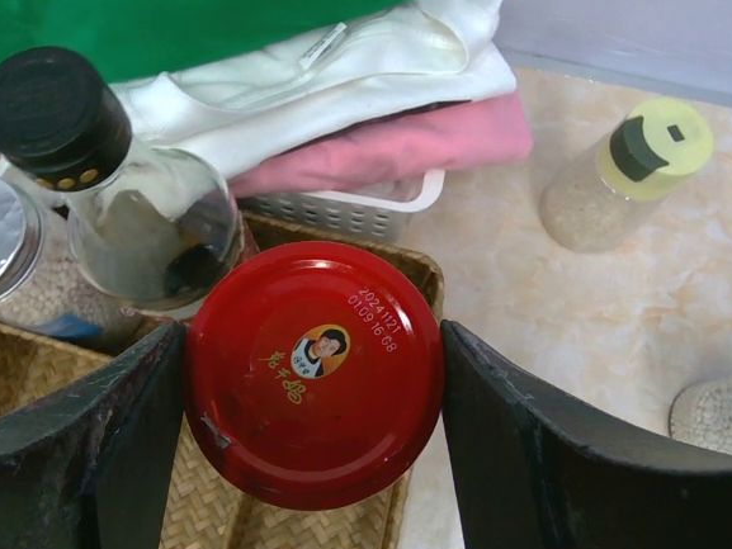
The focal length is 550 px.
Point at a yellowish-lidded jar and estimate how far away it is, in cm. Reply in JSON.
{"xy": [605, 190], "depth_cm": 31.6}
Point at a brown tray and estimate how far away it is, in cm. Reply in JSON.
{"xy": [19, 364], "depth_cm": 35.2}
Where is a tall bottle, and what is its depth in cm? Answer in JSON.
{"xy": [157, 240], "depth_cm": 18.7}
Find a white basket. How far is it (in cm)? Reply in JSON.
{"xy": [363, 216], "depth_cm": 33.3}
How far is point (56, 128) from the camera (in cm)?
12.7
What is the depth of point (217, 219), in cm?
20.5
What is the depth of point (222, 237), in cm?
20.8
